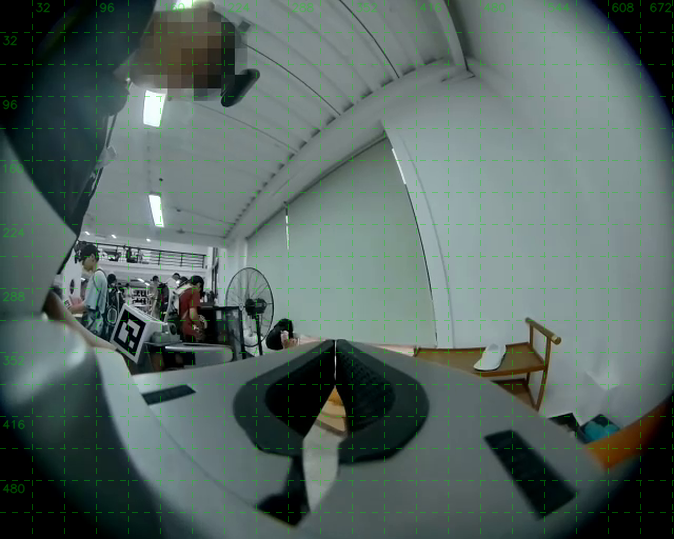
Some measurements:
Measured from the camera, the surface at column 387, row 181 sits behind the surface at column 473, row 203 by 1.9 ft.
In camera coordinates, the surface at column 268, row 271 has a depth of 8.8 ft.
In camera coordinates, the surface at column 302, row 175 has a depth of 6.4 ft.
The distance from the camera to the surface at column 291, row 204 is 7.7 ft.
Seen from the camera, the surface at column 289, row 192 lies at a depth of 7.2 ft.
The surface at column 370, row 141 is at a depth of 4.9 ft.
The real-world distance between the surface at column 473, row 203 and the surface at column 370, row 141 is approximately 4.3 ft.
